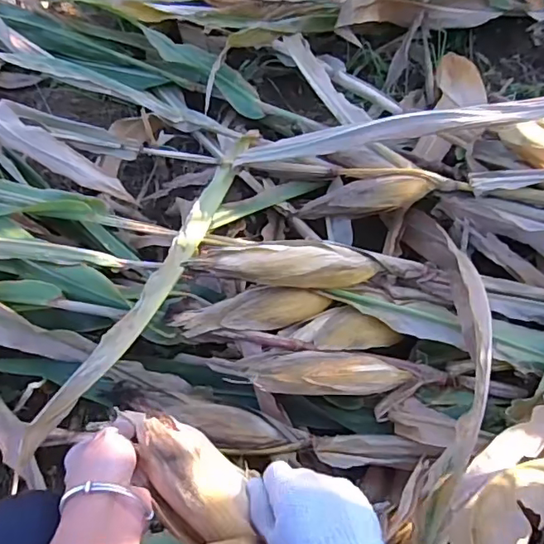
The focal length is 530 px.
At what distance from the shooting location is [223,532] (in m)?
0.435

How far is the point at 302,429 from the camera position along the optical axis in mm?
763

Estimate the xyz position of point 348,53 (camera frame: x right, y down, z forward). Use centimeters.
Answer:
(16.7, -47.7, 114.2)

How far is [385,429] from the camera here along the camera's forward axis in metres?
0.727

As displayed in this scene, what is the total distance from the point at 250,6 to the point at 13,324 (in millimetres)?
721

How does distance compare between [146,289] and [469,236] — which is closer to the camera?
[146,289]

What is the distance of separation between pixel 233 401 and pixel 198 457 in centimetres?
36.8

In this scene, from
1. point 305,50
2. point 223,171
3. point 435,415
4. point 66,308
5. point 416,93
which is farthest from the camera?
point 416,93

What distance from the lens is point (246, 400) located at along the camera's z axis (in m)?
0.787

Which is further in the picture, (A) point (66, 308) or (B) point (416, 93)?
(B) point (416, 93)

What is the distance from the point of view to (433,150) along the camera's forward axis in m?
1.009

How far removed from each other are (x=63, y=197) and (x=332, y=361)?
19.58 inches

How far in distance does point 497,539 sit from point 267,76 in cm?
102.0

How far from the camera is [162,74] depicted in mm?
1109

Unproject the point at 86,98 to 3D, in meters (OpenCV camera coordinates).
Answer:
(-0.405, -0.380, 1.160)

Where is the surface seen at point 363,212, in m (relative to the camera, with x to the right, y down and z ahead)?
(0.156, -0.102, 0.896)

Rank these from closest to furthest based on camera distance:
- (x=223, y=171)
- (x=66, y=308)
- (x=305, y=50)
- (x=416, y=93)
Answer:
(x=66, y=308)
(x=223, y=171)
(x=305, y=50)
(x=416, y=93)

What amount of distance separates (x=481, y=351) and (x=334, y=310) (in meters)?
0.219

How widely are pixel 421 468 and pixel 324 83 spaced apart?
687 millimetres

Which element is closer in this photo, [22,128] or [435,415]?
[435,415]

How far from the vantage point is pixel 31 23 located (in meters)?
1.197

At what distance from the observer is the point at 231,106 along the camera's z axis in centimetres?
107.0

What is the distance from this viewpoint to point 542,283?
0.798 m
